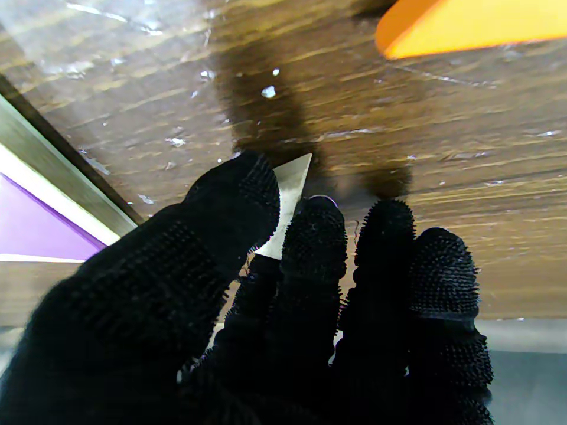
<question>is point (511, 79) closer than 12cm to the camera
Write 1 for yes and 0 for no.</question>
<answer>1</answer>
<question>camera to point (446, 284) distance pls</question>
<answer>roughly 9.1cm</answer>
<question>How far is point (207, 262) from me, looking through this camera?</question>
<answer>roughly 6.8cm</answer>
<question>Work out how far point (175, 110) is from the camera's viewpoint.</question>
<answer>roughly 8.3cm</answer>
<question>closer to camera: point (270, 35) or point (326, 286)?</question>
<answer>point (270, 35)</answer>
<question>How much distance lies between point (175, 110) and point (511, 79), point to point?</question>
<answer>roughly 7.7cm</answer>
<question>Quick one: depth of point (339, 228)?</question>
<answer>roughly 11.1cm</answer>
